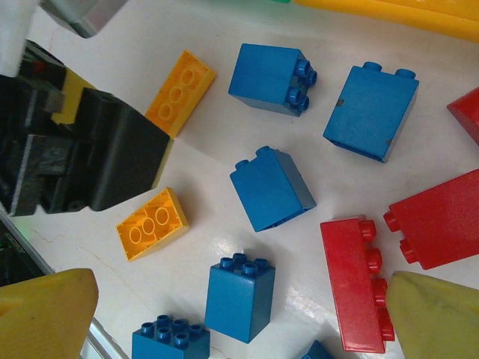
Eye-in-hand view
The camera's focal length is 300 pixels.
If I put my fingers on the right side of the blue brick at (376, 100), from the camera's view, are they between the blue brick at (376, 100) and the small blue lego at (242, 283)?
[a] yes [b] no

b

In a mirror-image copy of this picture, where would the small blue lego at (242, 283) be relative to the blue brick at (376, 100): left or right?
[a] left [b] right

b

